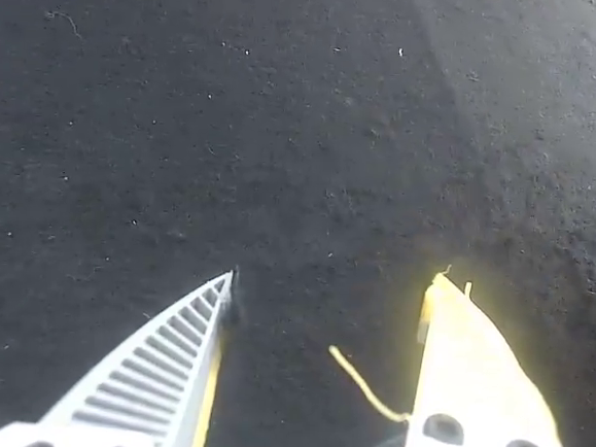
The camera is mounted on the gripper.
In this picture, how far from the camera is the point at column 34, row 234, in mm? Approx. 177 mm
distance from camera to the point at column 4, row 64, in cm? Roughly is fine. Approx. 20 cm
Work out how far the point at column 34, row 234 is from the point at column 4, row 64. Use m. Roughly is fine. Approx. 0.09 m
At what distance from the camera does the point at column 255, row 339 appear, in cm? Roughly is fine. Approx. 18 cm
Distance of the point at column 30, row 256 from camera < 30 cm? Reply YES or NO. YES
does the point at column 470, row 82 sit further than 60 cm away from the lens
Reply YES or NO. NO
